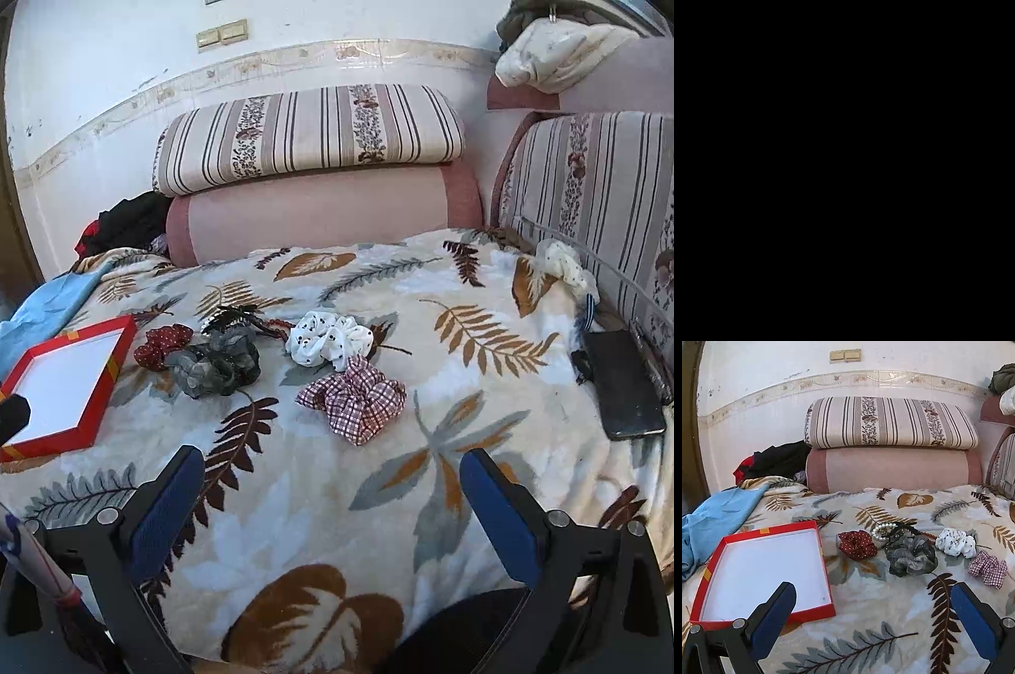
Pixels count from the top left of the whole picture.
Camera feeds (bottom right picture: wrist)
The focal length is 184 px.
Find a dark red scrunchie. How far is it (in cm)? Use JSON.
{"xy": [857, 544], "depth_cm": 36.1}
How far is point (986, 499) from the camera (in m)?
0.606
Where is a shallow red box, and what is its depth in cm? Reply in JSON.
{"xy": [727, 545], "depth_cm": 35.9}
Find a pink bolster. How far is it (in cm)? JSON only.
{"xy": [893, 469], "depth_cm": 70.9}
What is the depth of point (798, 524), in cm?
42.2
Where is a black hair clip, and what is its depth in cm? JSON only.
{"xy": [902, 529], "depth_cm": 41.2}
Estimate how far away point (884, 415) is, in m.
0.647
